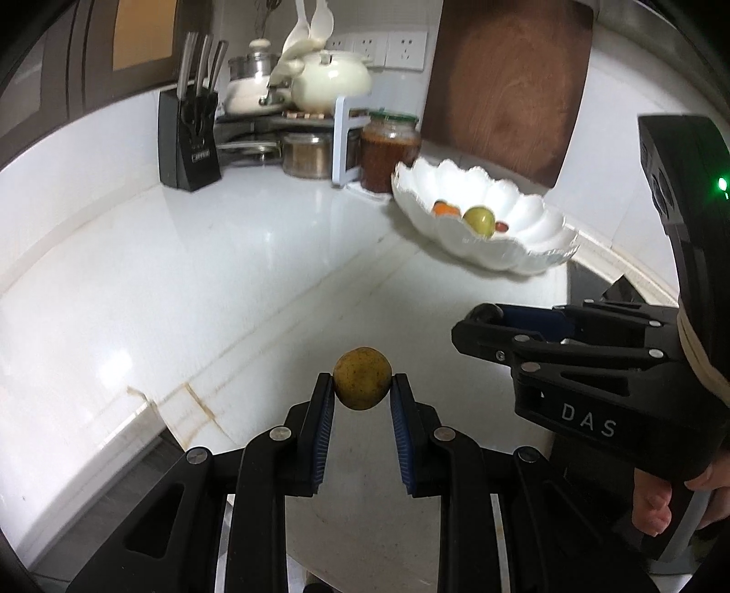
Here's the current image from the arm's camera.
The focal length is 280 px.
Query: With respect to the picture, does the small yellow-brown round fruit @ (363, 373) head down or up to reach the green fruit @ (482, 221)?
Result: up
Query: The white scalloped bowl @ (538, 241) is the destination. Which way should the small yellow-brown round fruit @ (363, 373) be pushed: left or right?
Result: right
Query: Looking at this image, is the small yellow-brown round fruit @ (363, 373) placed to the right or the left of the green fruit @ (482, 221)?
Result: left
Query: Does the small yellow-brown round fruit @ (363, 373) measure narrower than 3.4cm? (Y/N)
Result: Y
